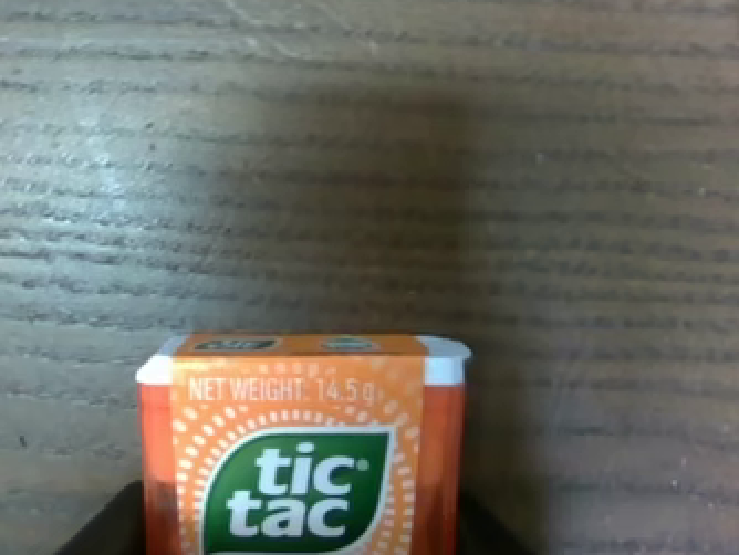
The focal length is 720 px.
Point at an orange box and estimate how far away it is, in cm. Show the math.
Location: (304, 423)
Endpoints: (147, 499), (456, 499)
Span in pixels = 456 - 147 = 309 px
Actual span ≈ 3.4 cm
Distance = focal length × actual span / span in pixels = 720 × 3.4 / 309 = 7.9 cm
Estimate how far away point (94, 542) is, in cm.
7.9
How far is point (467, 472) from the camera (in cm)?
9.7
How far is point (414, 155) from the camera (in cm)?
9.4
